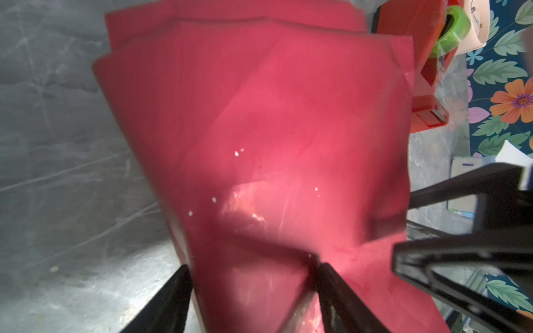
- sideways and up-down fingertip shift to the green roll (cm; use signs: + is right and down): (+19.8, -12.3)
- gripper approach offset of the green roll (cm): 15.6
